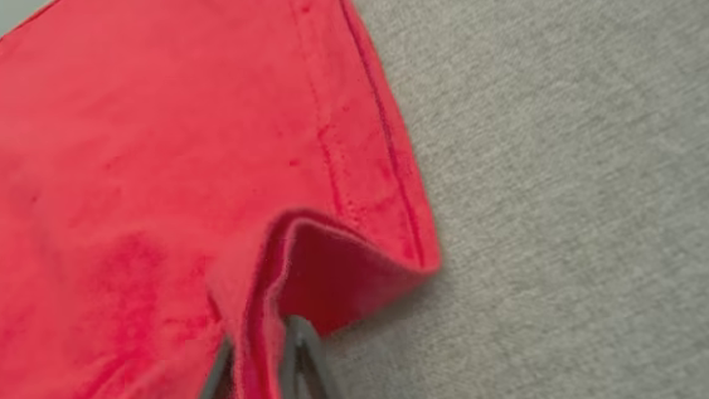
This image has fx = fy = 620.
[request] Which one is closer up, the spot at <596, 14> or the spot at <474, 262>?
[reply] the spot at <474, 262>
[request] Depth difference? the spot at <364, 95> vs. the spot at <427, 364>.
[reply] approx. 0.041 m
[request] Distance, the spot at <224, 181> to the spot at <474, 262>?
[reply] approx. 0.072 m
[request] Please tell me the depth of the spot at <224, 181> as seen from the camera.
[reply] approx. 0.169 m
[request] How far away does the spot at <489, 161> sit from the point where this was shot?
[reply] approx. 0.146 m
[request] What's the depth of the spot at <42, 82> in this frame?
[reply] approx. 0.251 m
